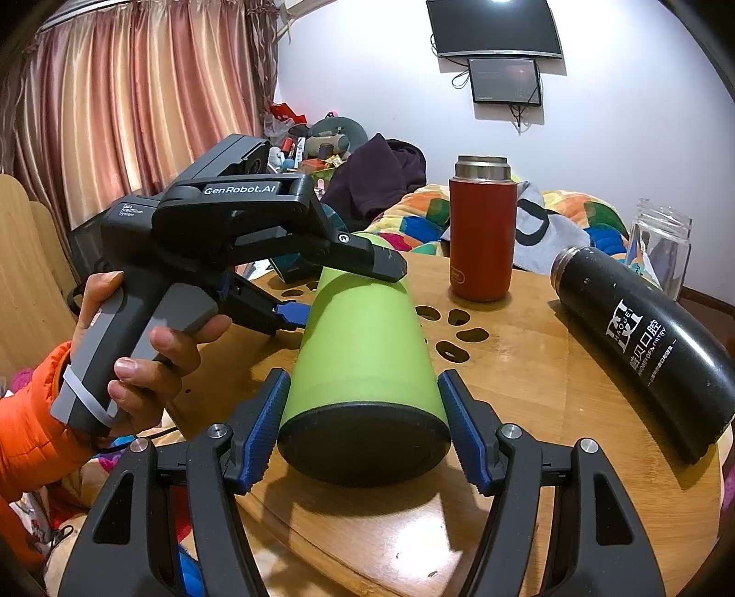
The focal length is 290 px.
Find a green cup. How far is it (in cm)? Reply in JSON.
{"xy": [363, 368], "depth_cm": 9.6}
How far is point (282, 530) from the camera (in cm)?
9.8
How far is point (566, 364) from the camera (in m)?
0.161
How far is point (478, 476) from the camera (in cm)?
6.4
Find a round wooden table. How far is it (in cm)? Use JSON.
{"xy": [528, 391], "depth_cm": 15.0}
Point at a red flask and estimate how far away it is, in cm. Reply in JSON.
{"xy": [480, 230], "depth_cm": 21.4}
